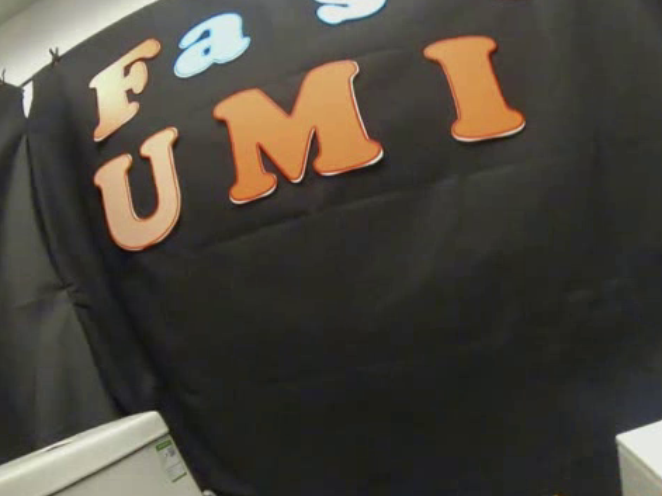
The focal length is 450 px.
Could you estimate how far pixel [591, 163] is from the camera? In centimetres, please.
Its depth is about 69.3cm.

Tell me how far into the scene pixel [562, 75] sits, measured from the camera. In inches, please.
Approximately 28.1in.

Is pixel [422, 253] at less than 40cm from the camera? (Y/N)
N

